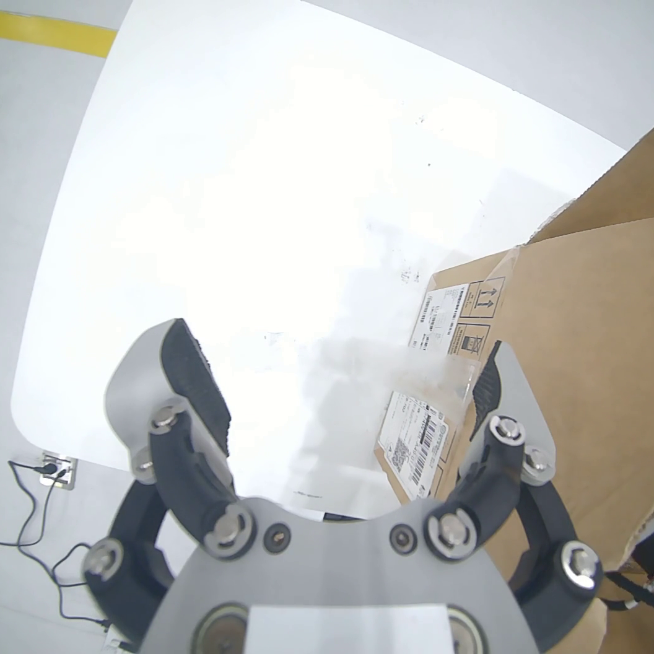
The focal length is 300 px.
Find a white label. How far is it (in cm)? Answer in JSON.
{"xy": [412, 435], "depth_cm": 28.4}
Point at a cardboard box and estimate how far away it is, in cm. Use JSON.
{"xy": [622, 307], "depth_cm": 12.6}
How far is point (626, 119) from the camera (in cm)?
107.7
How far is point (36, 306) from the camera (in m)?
0.308
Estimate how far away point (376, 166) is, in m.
0.348
